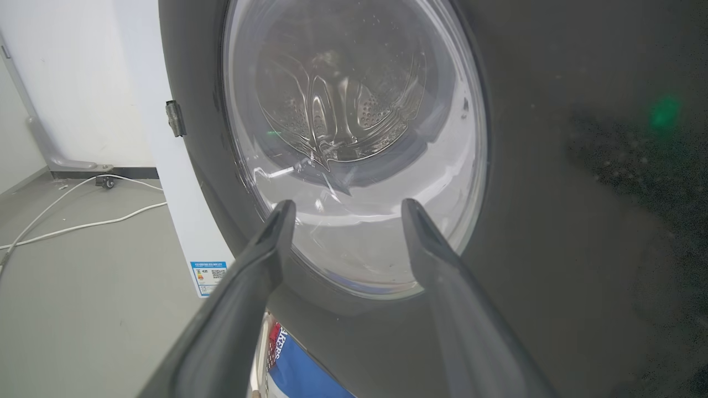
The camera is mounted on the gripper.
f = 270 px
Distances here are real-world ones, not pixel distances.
Going straight from the spot at pixel column 124, row 189 to the spot at pixel column 178, row 312 covers 65 centimetres.
The picture puts the spot at pixel column 108, row 119 at a depth of 90 centimetres.
Between the spot at pixel column 178, row 312 and the spot at pixel column 136, row 44, the one closer to the camera is the spot at pixel column 136, row 44.
When the spot at pixel column 198, row 287 and the spot at pixel column 124, row 189 are compared by distance to the camera, the closer is the spot at pixel column 198, row 287.
